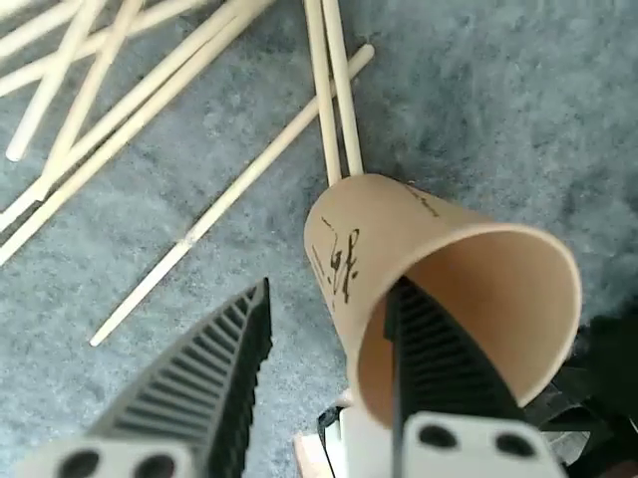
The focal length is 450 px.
Is the spot at [321, 76] nearer the camera than the spot at [121, 380], or is it the reverse?
spot at [321, 76]
I need to know: is the wooden chopsticks at [340, 91] over 10cm from the camera? Reply YES or NO.
YES
how far between the spot at [321, 76] and the wooden chopsticks at [340, 91]
Use centimetres. Number only.
0.9
distance camera the spot at [224, 32]
Use centimetres. Number only.
17.1
